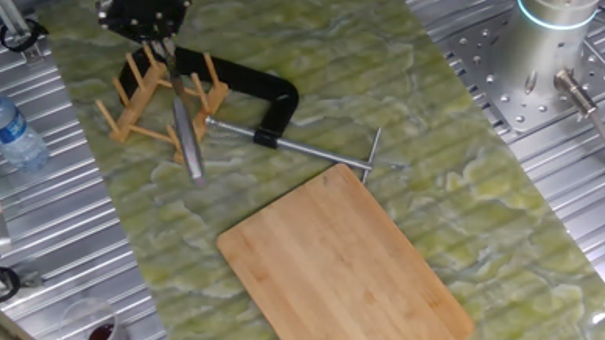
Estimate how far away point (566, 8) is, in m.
1.044
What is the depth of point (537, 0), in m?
1.056
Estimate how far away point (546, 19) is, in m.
1.073
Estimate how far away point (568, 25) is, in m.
1.078
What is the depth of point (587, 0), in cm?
103.7
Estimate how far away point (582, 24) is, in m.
1.086
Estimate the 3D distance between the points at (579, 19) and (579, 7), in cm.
3.2
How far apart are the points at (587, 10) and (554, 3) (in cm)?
5.5
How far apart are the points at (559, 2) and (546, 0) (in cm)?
1.8
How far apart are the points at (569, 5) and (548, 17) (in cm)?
4.0
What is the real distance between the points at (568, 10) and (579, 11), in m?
0.019
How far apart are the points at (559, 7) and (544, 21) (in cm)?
3.8
